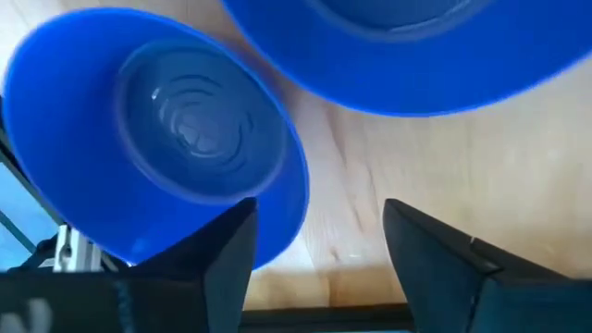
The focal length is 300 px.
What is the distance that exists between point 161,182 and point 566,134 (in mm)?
188

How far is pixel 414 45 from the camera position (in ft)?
0.34

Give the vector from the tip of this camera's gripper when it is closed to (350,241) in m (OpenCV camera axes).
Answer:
(0.020, 0.024, 0.056)

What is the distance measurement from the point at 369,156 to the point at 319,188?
0.03m

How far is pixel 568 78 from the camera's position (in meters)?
0.11

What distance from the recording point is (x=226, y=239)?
70 mm

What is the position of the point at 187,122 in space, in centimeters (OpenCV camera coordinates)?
(-5.4, -2.1, 15.0)

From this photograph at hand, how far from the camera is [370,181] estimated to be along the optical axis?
149 millimetres

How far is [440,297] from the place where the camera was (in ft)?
0.24

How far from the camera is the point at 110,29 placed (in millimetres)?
109

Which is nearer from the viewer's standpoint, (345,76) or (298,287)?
(345,76)

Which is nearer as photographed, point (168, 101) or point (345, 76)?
point (345, 76)

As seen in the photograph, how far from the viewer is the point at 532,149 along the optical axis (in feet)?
0.42

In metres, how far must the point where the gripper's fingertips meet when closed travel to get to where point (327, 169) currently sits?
0.04

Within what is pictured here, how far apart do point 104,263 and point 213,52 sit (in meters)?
0.16

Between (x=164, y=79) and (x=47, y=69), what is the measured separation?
0.04m

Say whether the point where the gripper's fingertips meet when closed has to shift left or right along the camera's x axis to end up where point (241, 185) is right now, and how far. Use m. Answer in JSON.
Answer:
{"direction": "left", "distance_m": 0.038}

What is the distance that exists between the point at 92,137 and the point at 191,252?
0.362 ft

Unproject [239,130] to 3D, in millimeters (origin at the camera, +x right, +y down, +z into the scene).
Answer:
(-27, -16, 146)

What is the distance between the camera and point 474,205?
0.14m

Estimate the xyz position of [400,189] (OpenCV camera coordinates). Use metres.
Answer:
(0.052, 0.012, 0.147)

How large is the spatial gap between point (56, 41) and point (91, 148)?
5.2 centimetres

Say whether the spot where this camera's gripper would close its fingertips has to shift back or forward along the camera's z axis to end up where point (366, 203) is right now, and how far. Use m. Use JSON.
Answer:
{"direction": "forward", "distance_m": 0.045}

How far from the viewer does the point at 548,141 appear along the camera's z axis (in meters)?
0.12

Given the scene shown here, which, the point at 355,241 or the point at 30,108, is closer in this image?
the point at 30,108
